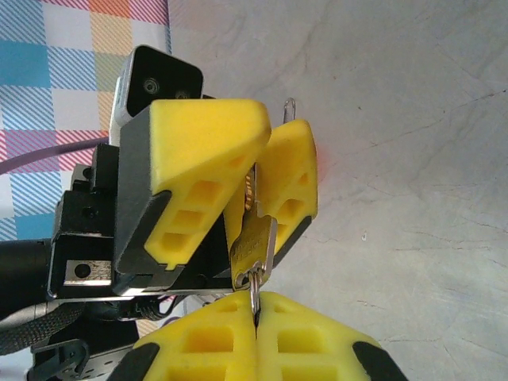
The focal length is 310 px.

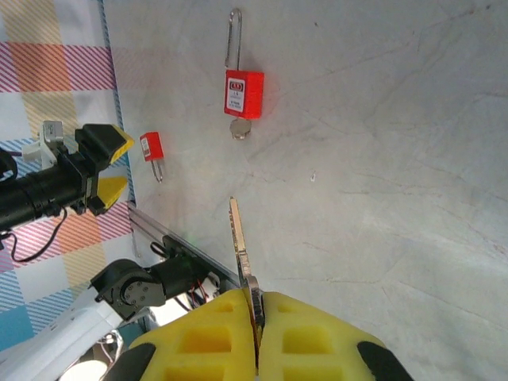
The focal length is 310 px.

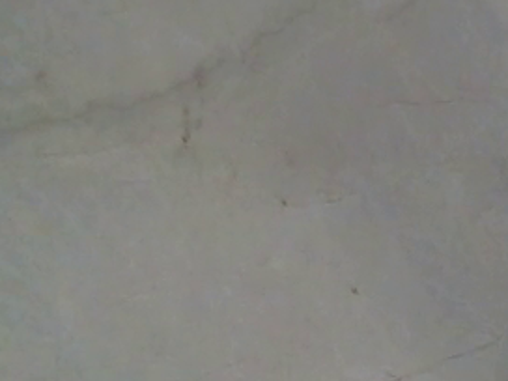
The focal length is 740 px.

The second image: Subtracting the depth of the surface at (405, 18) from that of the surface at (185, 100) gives 0.237 metres.
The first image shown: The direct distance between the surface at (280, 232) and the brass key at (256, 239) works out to 0.013 metres.
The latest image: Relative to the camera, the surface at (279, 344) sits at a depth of 0.290 metres.
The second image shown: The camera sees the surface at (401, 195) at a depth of 0.228 metres.
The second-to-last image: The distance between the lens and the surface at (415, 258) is 0.230 metres.
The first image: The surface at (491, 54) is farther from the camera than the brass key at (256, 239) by 0.093 metres.
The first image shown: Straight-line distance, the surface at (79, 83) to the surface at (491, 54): 0.730 metres.
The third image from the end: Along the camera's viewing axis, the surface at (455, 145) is 0.235 metres out.
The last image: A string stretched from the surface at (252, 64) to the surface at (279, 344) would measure 0.119 metres.
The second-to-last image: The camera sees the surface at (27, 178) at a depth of 0.379 metres.
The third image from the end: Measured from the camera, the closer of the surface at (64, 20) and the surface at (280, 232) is the surface at (280, 232).
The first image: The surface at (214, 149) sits 0.087 metres from the camera.
